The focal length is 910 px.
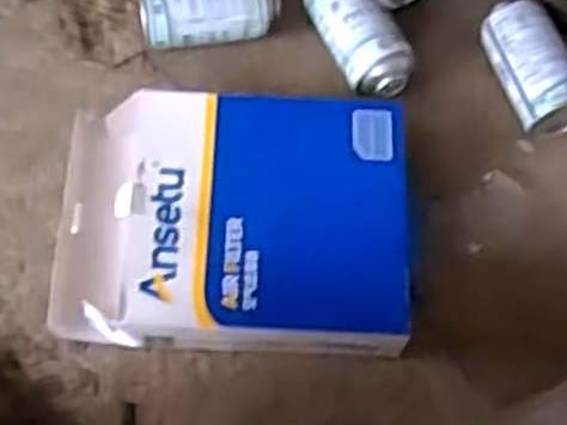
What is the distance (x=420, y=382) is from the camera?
2.549 ft

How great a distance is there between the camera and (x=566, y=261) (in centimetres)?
83.5

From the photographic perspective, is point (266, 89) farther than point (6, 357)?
Yes

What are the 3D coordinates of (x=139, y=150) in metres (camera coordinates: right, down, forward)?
(-0.127, -0.055, 0.804)

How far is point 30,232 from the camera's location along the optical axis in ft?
2.672

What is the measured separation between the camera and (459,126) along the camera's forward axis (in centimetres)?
89.4

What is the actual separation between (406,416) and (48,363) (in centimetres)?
30.3

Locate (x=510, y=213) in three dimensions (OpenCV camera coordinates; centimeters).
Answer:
(20.8, 0.1, 85.4)

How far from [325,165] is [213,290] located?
15.5 centimetres

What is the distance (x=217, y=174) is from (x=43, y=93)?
20.3cm

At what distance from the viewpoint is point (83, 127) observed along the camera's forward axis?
2.755 ft

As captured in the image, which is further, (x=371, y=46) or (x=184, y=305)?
(x=371, y=46)

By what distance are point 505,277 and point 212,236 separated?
0.268 meters

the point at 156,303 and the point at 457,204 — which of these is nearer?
the point at 156,303

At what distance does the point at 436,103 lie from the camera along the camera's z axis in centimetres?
90.4

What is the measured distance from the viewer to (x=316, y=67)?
2.947 ft

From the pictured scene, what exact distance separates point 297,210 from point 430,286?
13.8 cm

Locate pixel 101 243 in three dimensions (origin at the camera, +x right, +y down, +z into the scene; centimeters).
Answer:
(-15.7, 2.7, 77.9)

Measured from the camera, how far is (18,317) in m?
0.780

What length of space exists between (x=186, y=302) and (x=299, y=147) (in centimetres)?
18.2

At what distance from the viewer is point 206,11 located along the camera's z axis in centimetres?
86.2
